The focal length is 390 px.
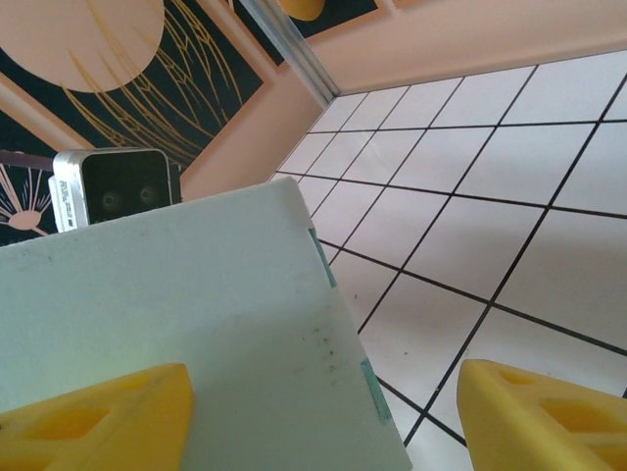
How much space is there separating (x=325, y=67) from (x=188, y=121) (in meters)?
0.298

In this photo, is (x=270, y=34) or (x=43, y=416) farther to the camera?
(x=270, y=34)

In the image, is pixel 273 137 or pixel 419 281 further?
pixel 273 137

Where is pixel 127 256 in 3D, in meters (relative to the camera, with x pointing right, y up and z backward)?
(-0.051, -0.005, -0.106)

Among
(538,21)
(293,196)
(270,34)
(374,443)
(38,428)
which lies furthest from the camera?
(270,34)

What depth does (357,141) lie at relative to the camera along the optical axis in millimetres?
610

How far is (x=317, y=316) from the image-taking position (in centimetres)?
11.1

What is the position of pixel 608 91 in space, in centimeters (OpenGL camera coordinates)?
(27.8, 13.9, -36.1)

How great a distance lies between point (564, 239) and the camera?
30.1 cm

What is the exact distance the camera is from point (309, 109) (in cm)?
83.2

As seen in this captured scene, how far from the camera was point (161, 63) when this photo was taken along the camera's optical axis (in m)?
0.666

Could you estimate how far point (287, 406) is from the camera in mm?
100

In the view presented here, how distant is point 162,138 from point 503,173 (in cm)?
56.5

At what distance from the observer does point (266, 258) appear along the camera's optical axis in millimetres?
114

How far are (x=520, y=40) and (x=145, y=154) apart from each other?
1.629 ft

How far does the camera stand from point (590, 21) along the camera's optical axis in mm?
412

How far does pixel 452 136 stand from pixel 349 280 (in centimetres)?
21.6

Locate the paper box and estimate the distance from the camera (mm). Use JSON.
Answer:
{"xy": [186, 324], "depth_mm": 103}
